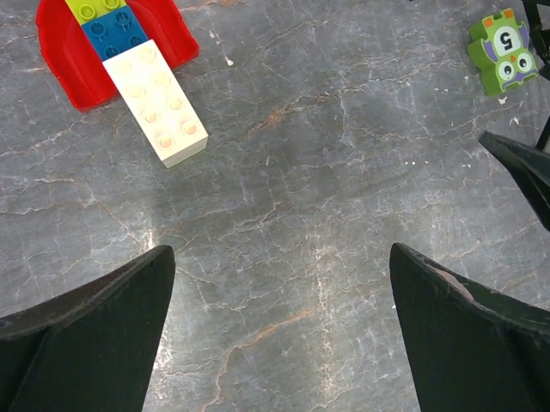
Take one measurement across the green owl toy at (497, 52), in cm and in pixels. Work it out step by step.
True span ≈ 5.6 cm
Opposite edges: (474, 63), (530, 39)
Apparent span = √((530 - 474)² + (63 - 39)²) = 61 px
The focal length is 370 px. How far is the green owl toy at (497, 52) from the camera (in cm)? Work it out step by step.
Distance = focal length × true span / apparent span = 370 × 5.6 / 61 = 34.0 cm
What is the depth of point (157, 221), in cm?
28.8
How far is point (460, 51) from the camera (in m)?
0.350
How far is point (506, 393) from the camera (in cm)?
7.0
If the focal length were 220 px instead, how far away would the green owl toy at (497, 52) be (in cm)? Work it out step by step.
Distance = focal length × true span / apparent span = 220 × 5.6 / 61 = 20.2 cm
